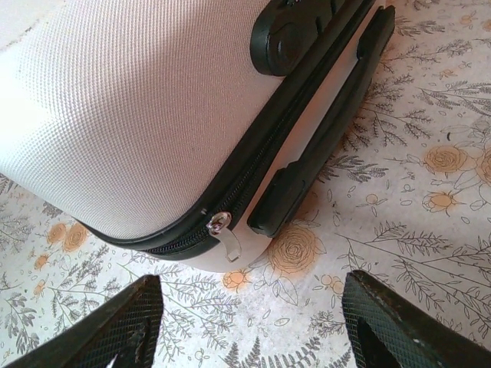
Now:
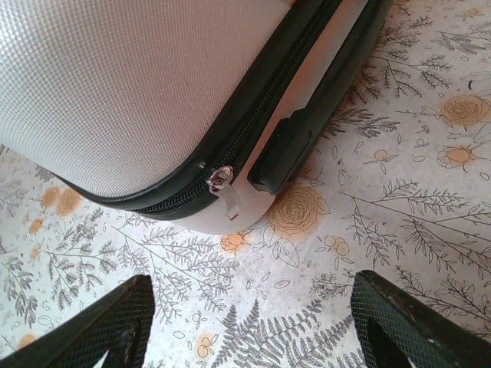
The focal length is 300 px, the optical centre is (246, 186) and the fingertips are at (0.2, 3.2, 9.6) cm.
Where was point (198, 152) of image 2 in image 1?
[201, 202]
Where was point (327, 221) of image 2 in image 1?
[324, 260]
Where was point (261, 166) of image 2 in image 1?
[260, 212]
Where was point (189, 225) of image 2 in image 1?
[192, 263]
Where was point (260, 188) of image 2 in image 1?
[258, 231]
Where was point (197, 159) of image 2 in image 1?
[200, 207]
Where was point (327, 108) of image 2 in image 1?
[320, 159]
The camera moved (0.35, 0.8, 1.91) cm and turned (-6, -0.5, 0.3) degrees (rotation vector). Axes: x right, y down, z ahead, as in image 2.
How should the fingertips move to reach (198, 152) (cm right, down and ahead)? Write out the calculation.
Same point in image 1: (201, 202)
Lens distortion: small
Corrected for the turn = (201, 202) rotated by (6, 0.5, -0.3) degrees = (204, 171)
Shift in y = 171 - 152 = 19 px
Pixels from centre = 171 - 186 = -15 px
Depth = (focal length * move down - pixels from centre * move ahead) / shift = (300 * 0.8 - (-15) * 1.91) / 19 = (240 - (-28.65)) / 19 = 268.65 / 19 = 14.1 cm
Right of the camera = (x - centre x) * depth / focal length = (198 - 246) * 14.1 / 300 = -2.3 cm
Down from the camera = (y - centre y) * depth / focal length = (152 - 186) * 14.1 / 300 = -1.6 cm
From the fingertips = (right, down, depth) - fingertips = (-2.3, -1.6, 14.1) - (0.2, 3.2, 9.6) = (-2.5, -4.8, 4.5) cm
Between the fingers? no
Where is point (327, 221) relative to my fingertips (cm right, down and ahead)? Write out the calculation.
Same point in image 1: (324, 260)
Lens distortion: small
Corrected for the turn = (324, 260) rotated by (6, 0.5, -0.3) degrees = (326, 227)
Shift in y = 227 - 221 = 6 px, too small to triangulate
Depth: about 22.0 cm
Right of the camera = (x - centre x) * depth / focal length = (327 - 246) * 22.0 / 300 = 5.9 cm
Down from the camera = (y - centre y) * depth / focal length = (221 - 186) * 22.0 / 300 = 2.6 cm
From the fingertips = (right, down, depth) - fingertips = (5.9, 2.6, 22.0) - (0.2, 3.2, 9.6) = (5.7, -0.6, 12.4) cm
Between the fingers? no
